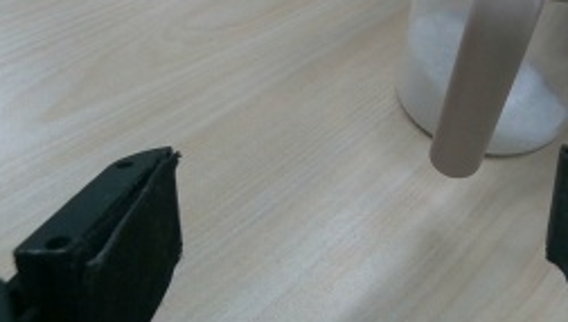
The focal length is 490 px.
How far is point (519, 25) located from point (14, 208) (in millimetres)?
182

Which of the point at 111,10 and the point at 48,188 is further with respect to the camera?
the point at 111,10

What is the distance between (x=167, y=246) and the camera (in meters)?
0.09

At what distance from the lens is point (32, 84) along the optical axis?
0.23m

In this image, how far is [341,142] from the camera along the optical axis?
0.686 feet

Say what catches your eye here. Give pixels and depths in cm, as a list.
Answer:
- jar (512, 37): 12.7 cm
- pink clasp (487, 75): 13.6 cm

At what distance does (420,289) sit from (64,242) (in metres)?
0.13

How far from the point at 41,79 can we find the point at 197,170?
0.10 metres

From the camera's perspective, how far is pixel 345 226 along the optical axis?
0.594 ft

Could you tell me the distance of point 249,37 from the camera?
10.22 inches

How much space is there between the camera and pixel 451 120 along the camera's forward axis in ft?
0.49

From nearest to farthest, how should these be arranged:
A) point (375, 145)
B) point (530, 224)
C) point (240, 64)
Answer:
point (530, 224)
point (375, 145)
point (240, 64)

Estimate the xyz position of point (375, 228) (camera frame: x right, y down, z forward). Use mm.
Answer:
(34, 25, 180)

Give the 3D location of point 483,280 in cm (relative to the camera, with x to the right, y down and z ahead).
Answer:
(6.9, 4.1, 16.4)

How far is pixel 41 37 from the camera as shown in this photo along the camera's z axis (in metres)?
0.26

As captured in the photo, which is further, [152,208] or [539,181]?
[539,181]

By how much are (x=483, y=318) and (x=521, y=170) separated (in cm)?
7.1

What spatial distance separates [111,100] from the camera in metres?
0.23
